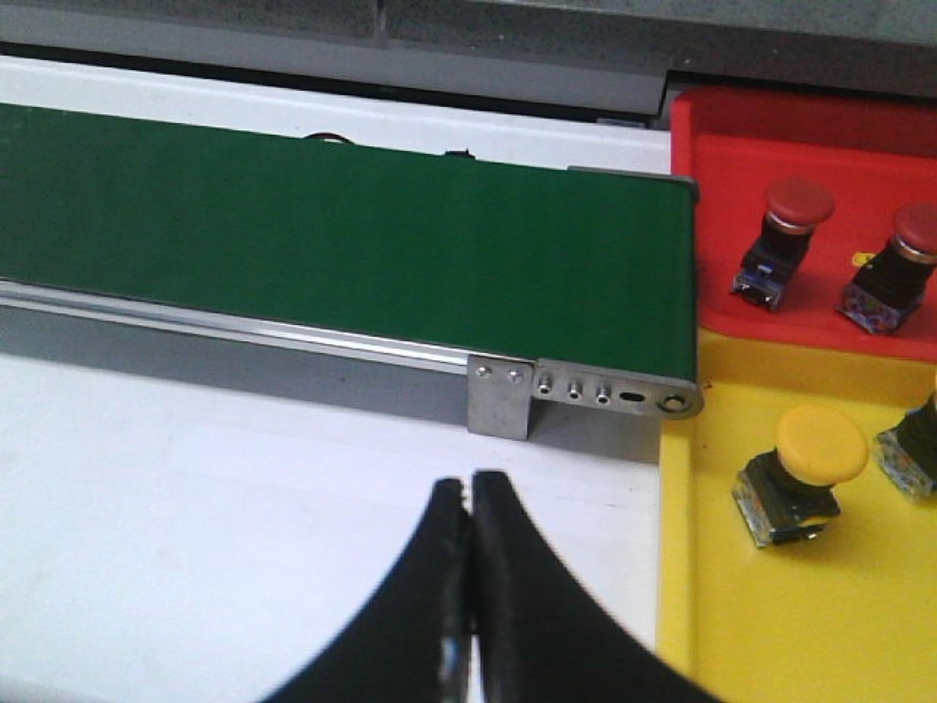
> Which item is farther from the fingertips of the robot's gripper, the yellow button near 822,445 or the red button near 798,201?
the red button
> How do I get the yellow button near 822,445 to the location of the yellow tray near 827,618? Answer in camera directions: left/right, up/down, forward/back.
0.6 inches to the right; 3.3 inches down; 1.1 inches forward
